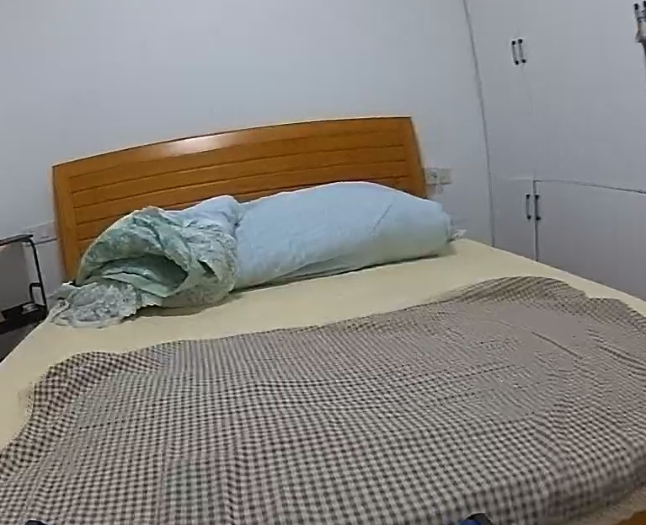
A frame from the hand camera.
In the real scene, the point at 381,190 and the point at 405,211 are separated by 19 centimetres, point to point.
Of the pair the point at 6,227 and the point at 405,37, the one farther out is the point at 405,37.
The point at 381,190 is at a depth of 199 centimetres.
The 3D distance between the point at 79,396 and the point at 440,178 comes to 217 centimetres.
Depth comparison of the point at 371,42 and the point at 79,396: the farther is the point at 371,42.
